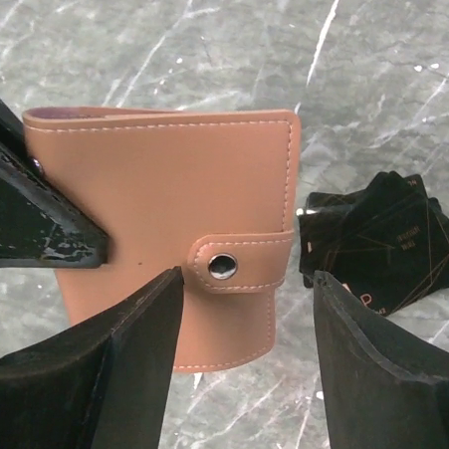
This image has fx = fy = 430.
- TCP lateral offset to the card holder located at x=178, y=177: 20 millimetres left
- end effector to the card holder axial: 16 millimetres
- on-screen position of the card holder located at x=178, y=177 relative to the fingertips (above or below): above
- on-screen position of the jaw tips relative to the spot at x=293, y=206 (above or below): below
